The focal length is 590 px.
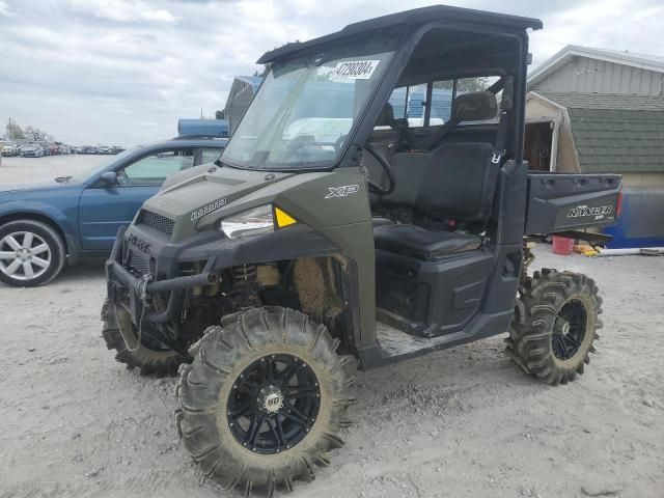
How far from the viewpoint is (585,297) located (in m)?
4.41

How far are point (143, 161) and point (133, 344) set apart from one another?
4.00m

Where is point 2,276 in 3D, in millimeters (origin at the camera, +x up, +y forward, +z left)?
(-317, 6793, 3795)

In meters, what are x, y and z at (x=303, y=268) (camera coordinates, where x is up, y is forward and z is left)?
(-0.11, 3.44, 0.17)

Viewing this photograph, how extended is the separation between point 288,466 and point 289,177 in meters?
1.51

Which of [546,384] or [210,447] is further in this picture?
[546,384]

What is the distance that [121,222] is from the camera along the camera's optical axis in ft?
23.2

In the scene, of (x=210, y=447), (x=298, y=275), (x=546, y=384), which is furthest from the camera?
(x=546, y=384)

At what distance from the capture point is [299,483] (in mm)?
3121

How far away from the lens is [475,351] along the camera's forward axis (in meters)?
5.05

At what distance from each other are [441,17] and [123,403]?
3.15 meters

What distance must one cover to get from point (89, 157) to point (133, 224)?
5732cm

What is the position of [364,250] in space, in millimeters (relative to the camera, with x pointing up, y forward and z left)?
(-9, 3223, -179)

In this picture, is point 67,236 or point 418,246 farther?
point 67,236

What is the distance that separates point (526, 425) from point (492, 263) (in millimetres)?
1057

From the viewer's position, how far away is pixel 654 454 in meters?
3.40

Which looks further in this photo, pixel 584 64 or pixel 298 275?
pixel 584 64

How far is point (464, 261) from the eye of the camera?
3.77 meters

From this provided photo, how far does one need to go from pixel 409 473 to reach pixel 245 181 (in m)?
1.83

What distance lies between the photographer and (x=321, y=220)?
307 cm

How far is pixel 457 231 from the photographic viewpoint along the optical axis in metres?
4.25

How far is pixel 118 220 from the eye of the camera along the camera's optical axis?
707 centimetres

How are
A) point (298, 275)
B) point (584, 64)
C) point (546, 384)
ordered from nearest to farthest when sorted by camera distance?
1. point (298, 275)
2. point (546, 384)
3. point (584, 64)
